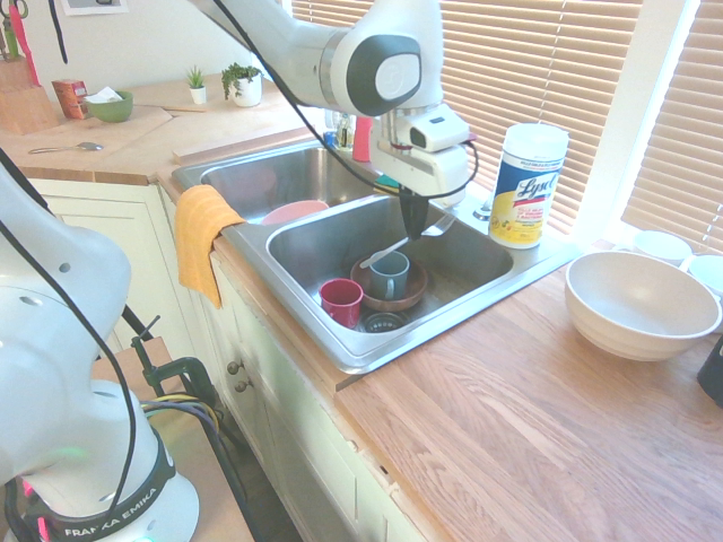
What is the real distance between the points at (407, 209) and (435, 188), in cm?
10.9
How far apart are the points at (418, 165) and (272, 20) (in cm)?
26.4
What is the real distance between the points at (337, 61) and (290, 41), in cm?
6.4
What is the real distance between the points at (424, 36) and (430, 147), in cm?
12.8
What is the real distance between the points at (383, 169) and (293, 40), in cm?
25.7
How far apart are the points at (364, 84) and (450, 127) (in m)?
0.15
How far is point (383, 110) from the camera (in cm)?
50.7
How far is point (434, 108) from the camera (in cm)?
59.3
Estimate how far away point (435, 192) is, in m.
0.62
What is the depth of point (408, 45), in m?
0.50
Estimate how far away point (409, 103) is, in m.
0.52
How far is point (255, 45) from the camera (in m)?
0.48
